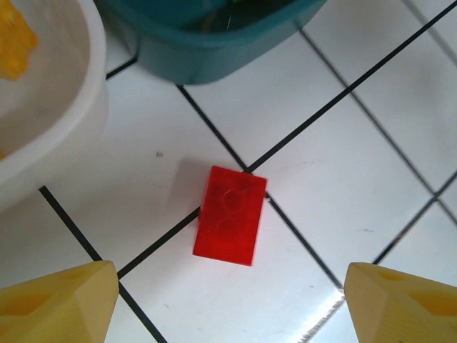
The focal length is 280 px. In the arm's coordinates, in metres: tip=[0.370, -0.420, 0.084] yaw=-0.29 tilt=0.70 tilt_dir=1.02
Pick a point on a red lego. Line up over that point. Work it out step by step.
Red lego: pixel (229, 218)
Where the gripper would land: (209, 261)
Gap right in the image ≈ 0.011 m
Gap up in the image ≈ 0.022 m
Image right, in the arm's axes = (cos(yaw), sin(yaw)) = (cos(-0.29), sin(-0.29)) = (0.958, -0.286)
Image up, in the arm's axes = (-sin(yaw), cos(yaw)) = (0.286, 0.958)
Move = gap right × image right + gap up × image up = 0.011 × (0.958, -0.286) + 0.022 × (0.286, 0.958) = (0.017, 0.018) m
New position = tip + move = (0.370, -0.420) + (0.017, 0.018) = (0.387, -0.402) m
Distance to move = √(0.017² + 0.018²) = 0.025 m
Lined up before moving (within 0.02 m)? 0.025 ≥ 0.02, so no
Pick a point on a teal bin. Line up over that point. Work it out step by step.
Teal bin: pixel (191, 42)
Where the gripper would land: (209, 261)
Gap right in the image ≈ -0.015 m
Gap up in the image ≈ 0.091 m
Image right, in the arm's axes = (cos(yaw), sin(yaw)) = (cos(-0.29), sin(-0.29)) = (0.958, -0.286)
Image up, in the arm's axes = (-sin(yaw), cos(yaw)) = (0.286, 0.958)
Move = gap right × image right + gap up × image up = -0.015 × (0.958, -0.286) + 0.091 × (0.286, 0.958) = (0.012, 0.091) m
New position = tip + move = (0.370, -0.420) + (0.012, 0.091) = (0.382, -0.329) m
Distance to move = √(0.012² + 0.091²) = 0.092 m
Lined up before moving (within 0.02 m)? 0.092 ≥ 0.02, so no
